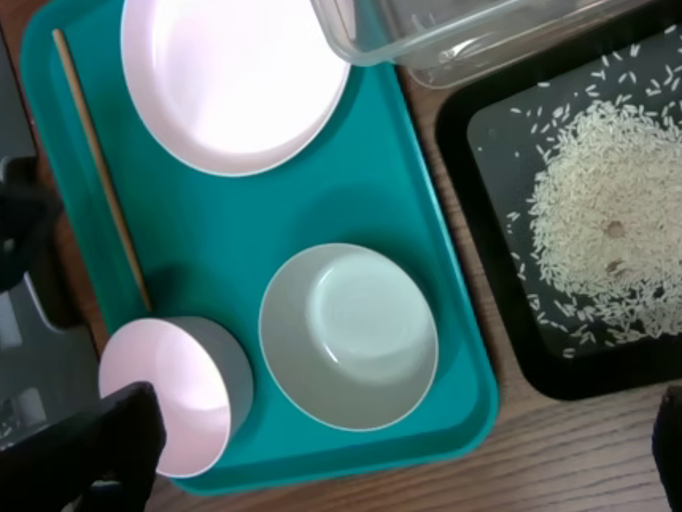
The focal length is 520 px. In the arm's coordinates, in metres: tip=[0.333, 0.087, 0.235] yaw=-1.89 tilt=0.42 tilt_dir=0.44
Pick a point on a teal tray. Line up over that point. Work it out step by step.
Teal tray: at (217, 228)
Spot straight below the gripper: (520, 232)
Offset right in the image: about -0.228 m
Offset up in the image: about -0.008 m
Image right, in the arm's axes = (cos(yaw), sin(yaw)) = (cos(-1.89), sin(-1.89)) = (-0.314, -0.949)
Image up, in the arm's axes = (-sin(yaw), cos(yaw)) = (0.949, -0.314)
Move = offset right * image right + offset up * image up = -0.228 * (-0.314, -0.949) + (-0.008) * (0.949, -0.314) = (0.064, 0.219) m
Target = tip + move = (0.333, 0.087) + (0.064, 0.219) = (0.397, 0.306) m
Length of the move = sqrt(0.064^2 + 0.219^2) = 0.228 m
Lined up to begin with (within 0.02 m)? 0.228 >= 0.02, so no
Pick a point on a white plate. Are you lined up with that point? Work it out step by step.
White plate: at (236, 72)
Spot straight below the gripper: (520, 232)
Offset right in the image: about -0.201 m
Offset up in the image: about 0.106 m
Image right, in the arm's axes = (cos(yaw), sin(yaw)) = (cos(-1.89), sin(-1.89)) = (-0.314, -0.949)
Image up, in the arm's axes = (-sin(yaw), cos(yaw)) = (0.949, -0.314)
Move = offset right * image right + offset up * image up = -0.201 * (-0.314, -0.949) + 0.106 * (0.949, -0.314) = (0.164, 0.157) m
Target = tip + move = (0.333, 0.087) + (0.164, 0.157) = (0.497, 0.244) m
Length of the move = sqrt(0.164^2 + 0.157^2) = 0.227 m
Lined up (within 0.02 m)? 0.227 >= 0.02, so no
